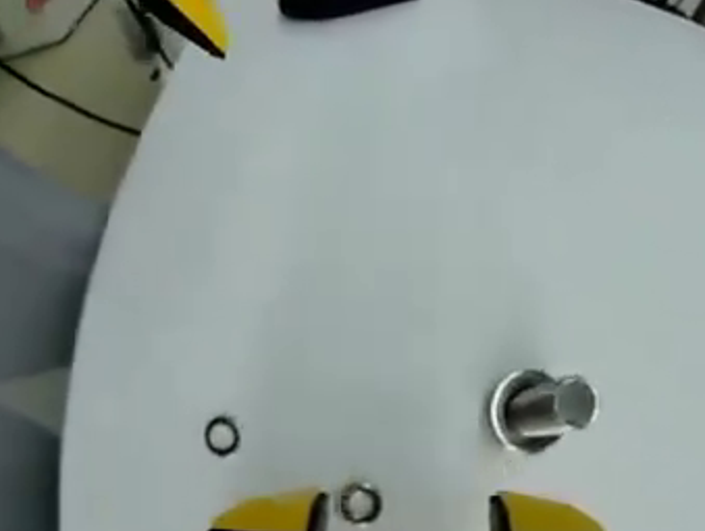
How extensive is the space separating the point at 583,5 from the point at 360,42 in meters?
0.201

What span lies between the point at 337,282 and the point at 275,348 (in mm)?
43

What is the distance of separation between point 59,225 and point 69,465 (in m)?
0.134

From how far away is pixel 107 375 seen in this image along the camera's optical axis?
201mm

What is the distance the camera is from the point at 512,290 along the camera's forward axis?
0.203 m

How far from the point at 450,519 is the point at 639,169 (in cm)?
22.6

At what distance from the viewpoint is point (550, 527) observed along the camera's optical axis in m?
0.074

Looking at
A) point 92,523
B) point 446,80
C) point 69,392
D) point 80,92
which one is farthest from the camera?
point 80,92

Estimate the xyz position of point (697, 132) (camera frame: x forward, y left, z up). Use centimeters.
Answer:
(23.8, -24.5, 10.4)

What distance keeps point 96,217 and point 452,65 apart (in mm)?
242

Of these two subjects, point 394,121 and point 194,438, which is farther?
point 394,121

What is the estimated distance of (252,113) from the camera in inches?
10.10

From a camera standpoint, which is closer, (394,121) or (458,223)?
(458,223)

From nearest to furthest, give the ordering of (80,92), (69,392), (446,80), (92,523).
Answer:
1. (92,523)
2. (69,392)
3. (446,80)
4. (80,92)

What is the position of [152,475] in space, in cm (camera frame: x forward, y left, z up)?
(18.0, 9.9, -9.8)

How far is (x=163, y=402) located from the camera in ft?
0.636

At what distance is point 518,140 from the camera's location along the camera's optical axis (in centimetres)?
23.7

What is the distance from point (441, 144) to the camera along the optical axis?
0.237 metres

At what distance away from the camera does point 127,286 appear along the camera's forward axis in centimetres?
21.9

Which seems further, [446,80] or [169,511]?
[446,80]

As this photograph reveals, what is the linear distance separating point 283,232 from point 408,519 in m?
0.149

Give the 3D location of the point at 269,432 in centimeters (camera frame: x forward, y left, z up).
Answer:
(18.6, 3.8, -7.4)

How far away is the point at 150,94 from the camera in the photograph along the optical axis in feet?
3.927
